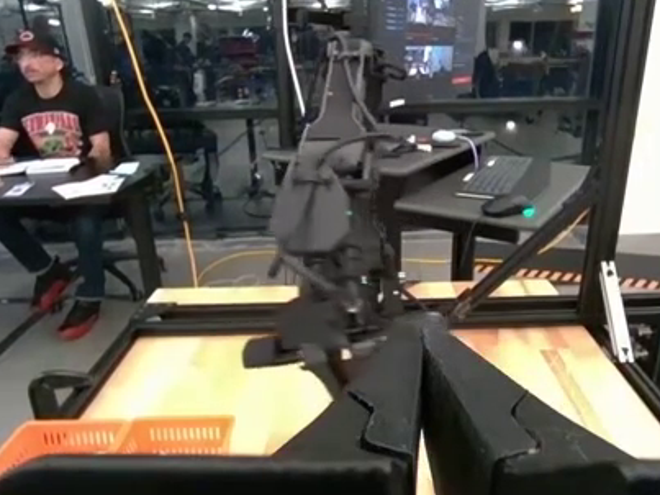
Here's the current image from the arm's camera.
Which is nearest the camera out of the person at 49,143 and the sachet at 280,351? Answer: the sachet
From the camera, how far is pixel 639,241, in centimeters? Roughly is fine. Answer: approx. 310 cm
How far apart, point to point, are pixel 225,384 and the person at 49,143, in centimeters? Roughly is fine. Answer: approx. 203 cm
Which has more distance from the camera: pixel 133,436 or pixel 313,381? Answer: pixel 313,381
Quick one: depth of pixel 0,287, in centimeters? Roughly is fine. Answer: approx. 311 cm
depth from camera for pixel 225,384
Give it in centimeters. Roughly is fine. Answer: approx. 73 cm
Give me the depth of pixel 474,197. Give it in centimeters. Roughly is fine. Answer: approx. 119 cm
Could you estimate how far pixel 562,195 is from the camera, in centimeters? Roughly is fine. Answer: approx. 117 cm
